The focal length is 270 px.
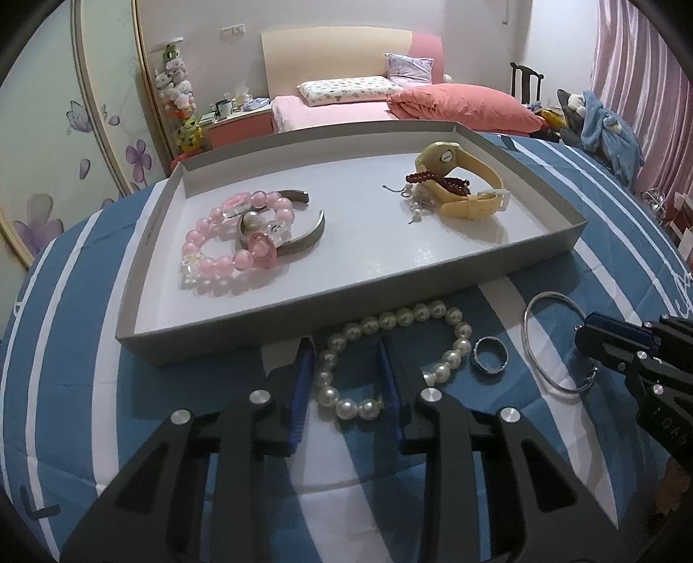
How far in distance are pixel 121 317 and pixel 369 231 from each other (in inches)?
6.51

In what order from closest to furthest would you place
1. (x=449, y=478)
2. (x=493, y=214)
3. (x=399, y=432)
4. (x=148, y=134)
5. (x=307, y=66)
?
(x=449, y=478) → (x=399, y=432) → (x=493, y=214) → (x=148, y=134) → (x=307, y=66)

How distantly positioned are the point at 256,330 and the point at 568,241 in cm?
22.4

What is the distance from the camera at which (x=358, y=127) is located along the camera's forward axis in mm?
253

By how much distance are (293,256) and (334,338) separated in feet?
0.218

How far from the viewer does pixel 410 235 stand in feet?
0.588

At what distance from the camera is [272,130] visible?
1536 millimetres

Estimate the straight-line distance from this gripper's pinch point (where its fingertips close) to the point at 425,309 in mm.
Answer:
47

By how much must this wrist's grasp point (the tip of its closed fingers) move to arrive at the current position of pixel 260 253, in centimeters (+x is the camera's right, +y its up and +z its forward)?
(-5.0, 5.2, 2.1)

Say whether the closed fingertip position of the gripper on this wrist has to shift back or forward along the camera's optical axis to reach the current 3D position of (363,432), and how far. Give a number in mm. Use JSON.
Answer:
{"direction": "back", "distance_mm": 27}

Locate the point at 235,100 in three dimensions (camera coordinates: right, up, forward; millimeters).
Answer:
(-788, 1294, 1447)

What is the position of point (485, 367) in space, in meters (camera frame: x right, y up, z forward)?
(0.072, -0.044, 0.120)

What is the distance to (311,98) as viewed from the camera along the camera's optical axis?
4.455 ft

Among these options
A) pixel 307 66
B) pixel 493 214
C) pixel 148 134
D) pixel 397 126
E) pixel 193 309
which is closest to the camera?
pixel 193 309

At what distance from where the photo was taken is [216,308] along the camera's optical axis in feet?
0.472

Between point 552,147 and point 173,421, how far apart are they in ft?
2.102

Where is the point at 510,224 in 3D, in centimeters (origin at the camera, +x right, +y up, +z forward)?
(13.8, 4.9, 18.9)

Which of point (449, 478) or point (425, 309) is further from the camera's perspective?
point (425, 309)

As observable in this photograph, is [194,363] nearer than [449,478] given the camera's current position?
No

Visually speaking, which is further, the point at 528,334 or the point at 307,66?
the point at 307,66

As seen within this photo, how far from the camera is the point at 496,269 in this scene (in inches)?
5.59

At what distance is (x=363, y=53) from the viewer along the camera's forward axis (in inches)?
57.73

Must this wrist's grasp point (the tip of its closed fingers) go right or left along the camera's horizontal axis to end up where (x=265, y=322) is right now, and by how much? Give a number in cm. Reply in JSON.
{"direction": "left", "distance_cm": 3.5}

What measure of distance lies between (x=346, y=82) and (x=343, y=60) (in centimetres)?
27.8

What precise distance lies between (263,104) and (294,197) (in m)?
1.776

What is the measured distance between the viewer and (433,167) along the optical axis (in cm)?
20.7

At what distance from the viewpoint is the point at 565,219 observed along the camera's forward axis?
168 mm
